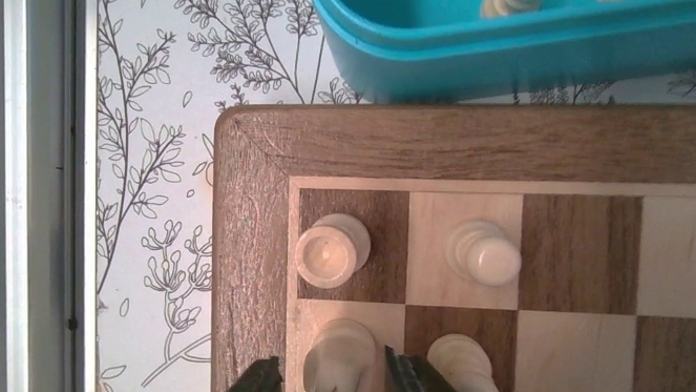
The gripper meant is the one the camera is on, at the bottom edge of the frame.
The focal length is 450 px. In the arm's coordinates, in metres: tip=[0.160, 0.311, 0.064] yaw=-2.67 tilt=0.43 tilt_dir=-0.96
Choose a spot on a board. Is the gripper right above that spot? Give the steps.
Board: pixel (624, 189)
Where the gripper would land: (346, 366)
Error right in the picture ~ 0.071 m
Error up in the picture ~ 0.042 m
Picture right, in the arm's axes = (cos(yaw), sin(yaw)) = (cos(-2.67), sin(-2.67)) = (-0.891, -0.454)
Picture up, in the arm's axes = (-sin(yaw), cos(yaw)) = (0.454, -0.891)
Move = error right * picture right + error up * picture up = 0.071 * (-0.891, -0.454) + 0.042 * (0.454, -0.891) = (-0.044, -0.070) m
Goal = tip + move = (0.160, 0.311) + (-0.044, -0.070) = (0.116, 0.241) m
Length of the move = sqrt((-0.044)**2 + (-0.070)**2) = 0.083 m
Lined up (within 0.02 m)? 0.083 >= 0.02, so no
